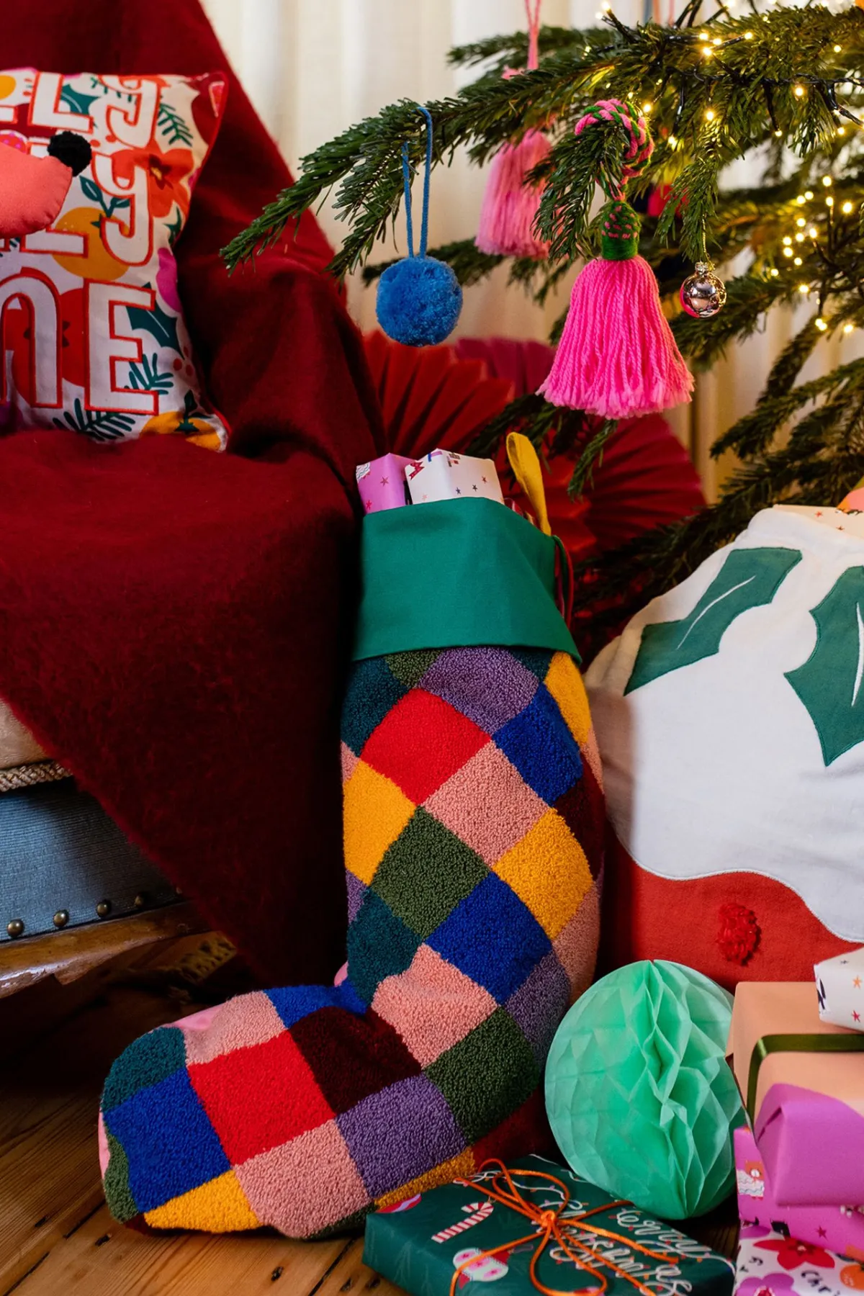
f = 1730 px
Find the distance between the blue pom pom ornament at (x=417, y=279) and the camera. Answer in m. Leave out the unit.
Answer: 1.219
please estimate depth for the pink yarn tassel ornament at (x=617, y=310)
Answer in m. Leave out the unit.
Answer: 1.165
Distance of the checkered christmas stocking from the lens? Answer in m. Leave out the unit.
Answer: 1.128
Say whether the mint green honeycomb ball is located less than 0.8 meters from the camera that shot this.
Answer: No
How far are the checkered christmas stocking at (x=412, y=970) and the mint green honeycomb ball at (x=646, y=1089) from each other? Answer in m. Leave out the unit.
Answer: 0.172
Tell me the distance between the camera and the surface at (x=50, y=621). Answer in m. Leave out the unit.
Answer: 1.094
